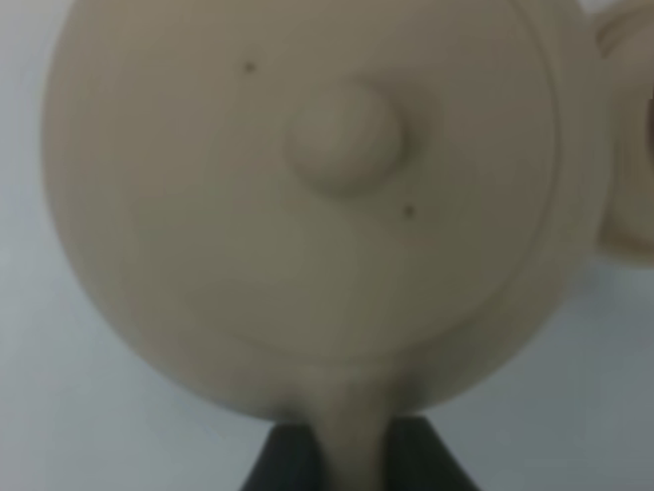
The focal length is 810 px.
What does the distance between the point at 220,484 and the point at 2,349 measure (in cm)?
7.4

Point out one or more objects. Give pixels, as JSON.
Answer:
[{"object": "knobbed lid", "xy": [344, 134]}]

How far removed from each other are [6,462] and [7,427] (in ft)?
0.033

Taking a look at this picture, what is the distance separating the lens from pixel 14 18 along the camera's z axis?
230 millimetres

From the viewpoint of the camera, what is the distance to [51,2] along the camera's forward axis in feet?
0.761

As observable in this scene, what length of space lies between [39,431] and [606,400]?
0.559 feet

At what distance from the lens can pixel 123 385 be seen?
23.8 cm

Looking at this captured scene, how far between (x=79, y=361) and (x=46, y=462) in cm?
3.0

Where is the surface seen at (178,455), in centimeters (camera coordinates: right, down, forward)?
(-4.4, 6.2, 24.1)

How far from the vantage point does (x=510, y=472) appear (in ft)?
0.824

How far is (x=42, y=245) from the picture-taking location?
0.234 metres

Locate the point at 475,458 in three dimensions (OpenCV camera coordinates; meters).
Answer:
(0.045, 0.065, 0.250)

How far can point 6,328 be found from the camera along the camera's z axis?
0.233 meters

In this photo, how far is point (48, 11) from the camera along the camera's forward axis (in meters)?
0.232

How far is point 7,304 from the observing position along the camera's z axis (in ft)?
0.764
